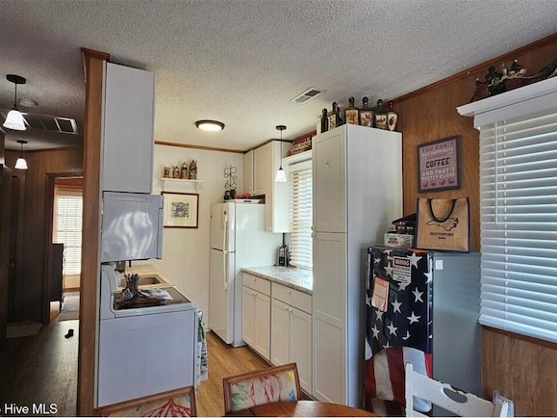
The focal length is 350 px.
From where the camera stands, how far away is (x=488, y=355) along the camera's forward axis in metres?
2.12

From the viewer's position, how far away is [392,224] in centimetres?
247

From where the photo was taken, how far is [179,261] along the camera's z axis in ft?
14.3

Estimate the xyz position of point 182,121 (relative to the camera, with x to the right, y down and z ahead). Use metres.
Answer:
(-0.94, -0.85, 3.38)

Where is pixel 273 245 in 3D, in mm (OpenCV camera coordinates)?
(-62, 443, 4289)

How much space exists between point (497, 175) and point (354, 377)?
1597 millimetres

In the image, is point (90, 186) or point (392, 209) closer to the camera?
point (90, 186)

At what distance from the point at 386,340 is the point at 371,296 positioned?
28 cm

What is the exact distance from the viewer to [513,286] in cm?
202

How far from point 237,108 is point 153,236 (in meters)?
1.38

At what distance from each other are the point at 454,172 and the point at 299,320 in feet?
5.58

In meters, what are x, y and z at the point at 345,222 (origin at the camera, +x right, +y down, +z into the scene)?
(0.48, 0.10, 2.49)

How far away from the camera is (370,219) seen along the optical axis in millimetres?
2574

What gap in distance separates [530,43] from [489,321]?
5.20ft

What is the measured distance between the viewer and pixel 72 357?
3711 millimetres

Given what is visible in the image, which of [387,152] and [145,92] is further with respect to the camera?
[387,152]

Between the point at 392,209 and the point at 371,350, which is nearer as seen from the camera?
the point at 371,350

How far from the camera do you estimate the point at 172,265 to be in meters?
4.33

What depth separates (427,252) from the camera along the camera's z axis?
2016 mm

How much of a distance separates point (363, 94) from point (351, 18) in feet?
3.37

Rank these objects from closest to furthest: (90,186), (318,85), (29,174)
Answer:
(90,186) < (318,85) < (29,174)

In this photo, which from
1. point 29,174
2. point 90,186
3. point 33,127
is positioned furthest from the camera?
point 29,174

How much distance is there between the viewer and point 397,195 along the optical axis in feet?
8.83
